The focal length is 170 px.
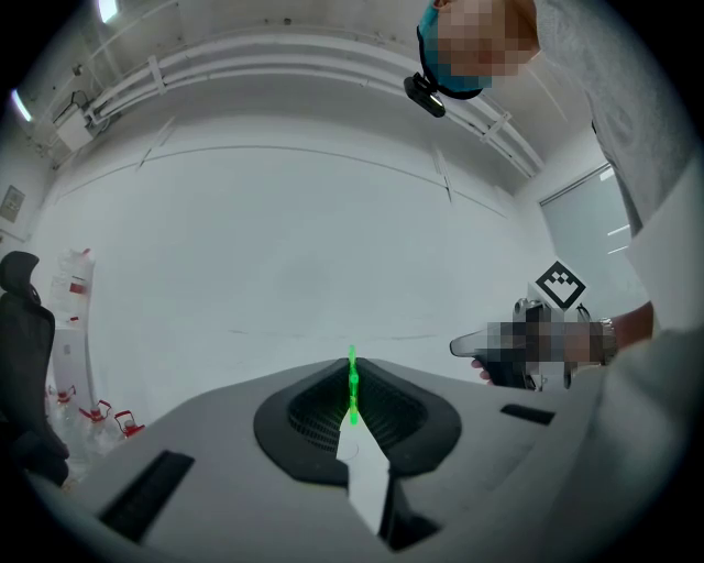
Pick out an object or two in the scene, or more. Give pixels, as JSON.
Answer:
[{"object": "green stick", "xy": [352, 384]}]

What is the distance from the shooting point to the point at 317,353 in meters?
0.67

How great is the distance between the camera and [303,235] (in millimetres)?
759

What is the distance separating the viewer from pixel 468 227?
107.3 cm

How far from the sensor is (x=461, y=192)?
1156 millimetres

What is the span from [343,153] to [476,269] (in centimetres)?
120.3

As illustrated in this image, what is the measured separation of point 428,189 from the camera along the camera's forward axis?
1.05m

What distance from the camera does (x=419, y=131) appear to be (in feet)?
4.30

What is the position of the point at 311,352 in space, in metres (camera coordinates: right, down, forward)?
(-0.169, 0.312, 0.663)

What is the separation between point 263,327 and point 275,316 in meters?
0.07

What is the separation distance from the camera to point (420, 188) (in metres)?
1.03

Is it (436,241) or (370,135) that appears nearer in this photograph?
(436,241)

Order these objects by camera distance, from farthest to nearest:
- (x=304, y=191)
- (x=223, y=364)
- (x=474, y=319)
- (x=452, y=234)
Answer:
(x=452, y=234) → (x=474, y=319) → (x=304, y=191) → (x=223, y=364)

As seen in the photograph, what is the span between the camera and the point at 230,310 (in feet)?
2.02

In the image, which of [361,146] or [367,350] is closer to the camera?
[367,350]

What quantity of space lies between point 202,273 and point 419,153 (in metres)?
1.76

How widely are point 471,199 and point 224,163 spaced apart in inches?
73.10

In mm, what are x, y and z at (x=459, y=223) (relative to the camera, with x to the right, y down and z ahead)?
(782, -406, 1052)
